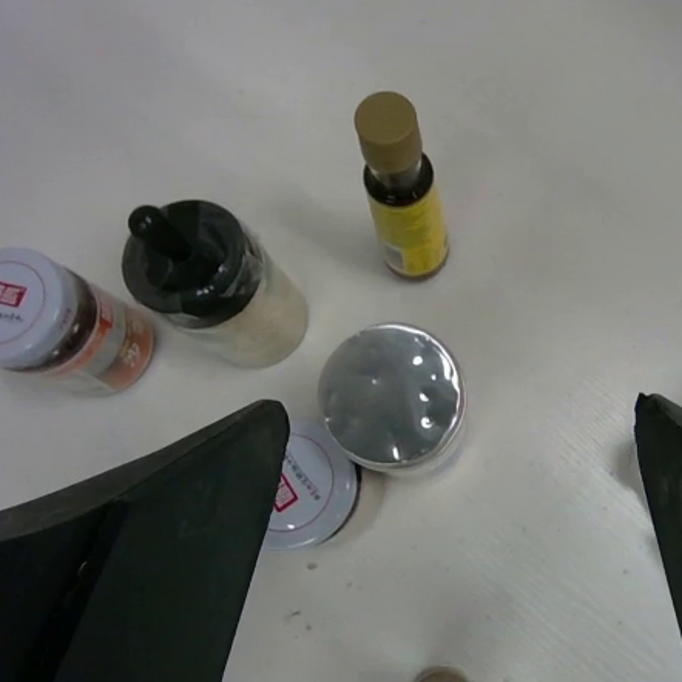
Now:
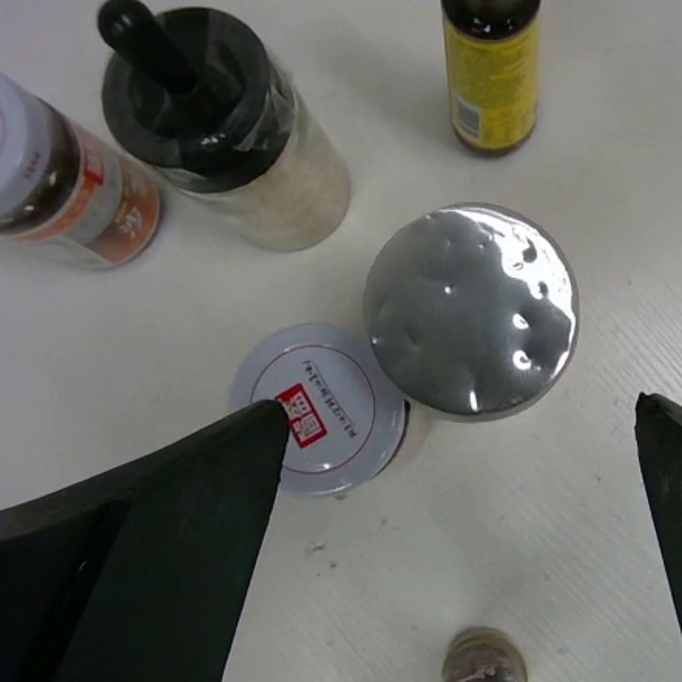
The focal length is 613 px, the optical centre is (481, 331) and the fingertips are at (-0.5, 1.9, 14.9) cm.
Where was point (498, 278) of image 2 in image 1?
[406, 370]
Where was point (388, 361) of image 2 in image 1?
[337, 433]
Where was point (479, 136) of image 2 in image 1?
[404, 267]
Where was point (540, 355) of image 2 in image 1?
[438, 418]
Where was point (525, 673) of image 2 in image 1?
out of view
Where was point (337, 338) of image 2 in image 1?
[302, 427]
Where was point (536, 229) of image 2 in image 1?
[430, 336]
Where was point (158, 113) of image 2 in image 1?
[164, 275]
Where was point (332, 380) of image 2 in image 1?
[300, 458]
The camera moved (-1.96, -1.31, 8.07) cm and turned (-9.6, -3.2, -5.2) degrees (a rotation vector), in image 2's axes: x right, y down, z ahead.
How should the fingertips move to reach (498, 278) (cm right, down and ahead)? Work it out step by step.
Match in image 1: (406, 370)
Lens distortion: small
With the camera's turn undone = (406, 370) rotated by (9.6, 3.2, 5.2) degrees = (442, 262)
Shift in x = 442 - 498 = -56 px
Pixels from centre = 442 - 481 = -39 px
Depth = (focal length × move right - pixels from centre × move ahead) / shift = (613 × (-1.96) - (-39) × 8.07) / (-56) = (-1201.48 - (-314.73)) / (-56) = -886.75 / (-56) = 15.8 cm
Right of the camera = (x - centre x) × depth / focal length = (498 - 481) × 15.8 / 613 = 0.4 cm
Down from the camera = (y - centre y) × depth / focal length = (278 - 331) × 15.8 / 613 = -1.4 cm
From the fingertips = (right, down, depth) - fingertips = (0.4, -1.4, 15.8) - (-0.5, 1.9, 14.9) = (0.9, -3.3, 0.9) cm
Is that point where the fingertips would close? no
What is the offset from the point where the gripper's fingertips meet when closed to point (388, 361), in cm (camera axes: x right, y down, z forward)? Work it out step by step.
Match in image 1: (337, 433)
Lens distortion: small
With the camera's turn undone = (337, 433) rotated by (9.6, 3.2, 5.2) degrees = (370, 317)
Shift in y = 317 - 361 = -44 px
Pixels from centre = 317 - 331 = -14 px
Depth = (focal length × move down - pixels from centre × move ahead) / shift = (613 × (-1.31) - (-14) × 8.07) / (-44) = (-803.03 - (-112.98)) / (-44) = -690.05 / (-44) = 15.7 cm
Right of the camera = (x - centre x) × depth / focal length = (388 - 481) × 15.7 / 613 = -2.4 cm
Down from the camera = (y - centre y) × depth / focal length = (361 - 331) × 15.7 / 613 = 0.8 cm
From the fingertips = (right, down, depth) - fingertips = (-2.4, 0.8, 15.7) - (-0.5, 1.9, 14.9) = (-1.9, -1.1, 0.8) cm
Is that point where the fingertips would close? maybe
